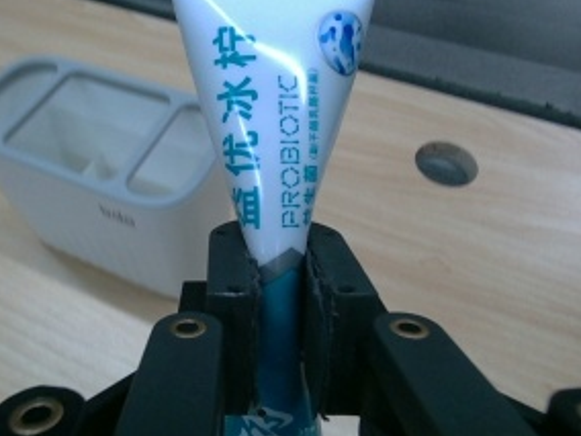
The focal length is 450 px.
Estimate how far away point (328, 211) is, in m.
0.34
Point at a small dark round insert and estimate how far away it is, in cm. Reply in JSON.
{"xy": [447, 162], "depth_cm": 36.4}
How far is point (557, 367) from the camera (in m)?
0.27
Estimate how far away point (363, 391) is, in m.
0.08
